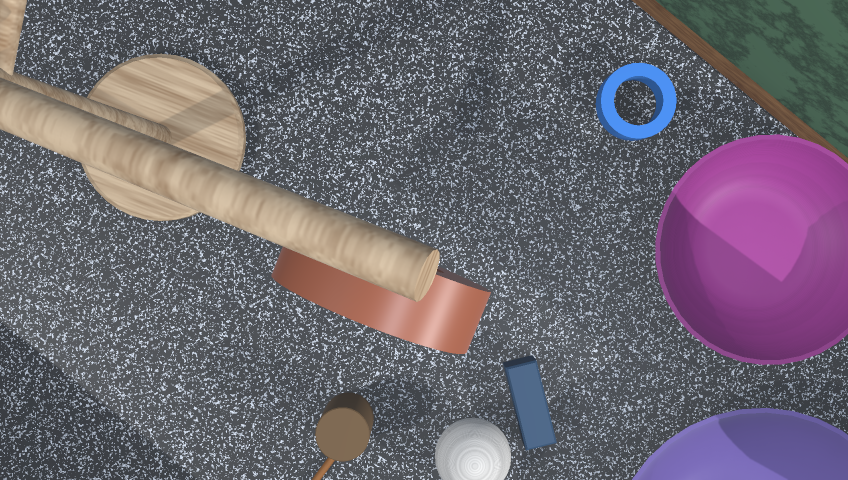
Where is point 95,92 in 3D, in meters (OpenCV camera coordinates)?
(-0.215, -0.096, 0.618)

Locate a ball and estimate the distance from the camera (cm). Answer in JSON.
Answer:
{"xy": [472, 451], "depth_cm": 58.9}

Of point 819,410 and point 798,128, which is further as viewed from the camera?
point 798,128

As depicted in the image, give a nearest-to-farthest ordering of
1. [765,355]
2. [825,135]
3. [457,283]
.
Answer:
1. [457,283]
2. [765,355]
3. [825,135]

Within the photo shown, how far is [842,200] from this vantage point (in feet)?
2.009

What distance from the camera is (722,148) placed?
59.7 centimetres

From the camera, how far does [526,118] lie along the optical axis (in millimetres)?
632

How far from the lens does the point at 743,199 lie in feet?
2.064

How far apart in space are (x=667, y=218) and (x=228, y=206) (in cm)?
42.1

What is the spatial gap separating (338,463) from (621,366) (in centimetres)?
20.2

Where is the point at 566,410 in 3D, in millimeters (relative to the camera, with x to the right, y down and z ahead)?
(96, 115, 636)

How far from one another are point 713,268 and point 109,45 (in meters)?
0.430

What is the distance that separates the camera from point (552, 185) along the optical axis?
633 millimetres

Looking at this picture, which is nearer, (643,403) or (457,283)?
(457,283)

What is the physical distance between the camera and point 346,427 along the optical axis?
585 millimetres

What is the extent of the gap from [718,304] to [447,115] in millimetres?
220

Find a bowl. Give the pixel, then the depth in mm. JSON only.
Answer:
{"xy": [759, 249], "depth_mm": 630}

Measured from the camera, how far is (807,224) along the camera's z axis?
2.065 feet

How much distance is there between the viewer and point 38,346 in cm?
63.5
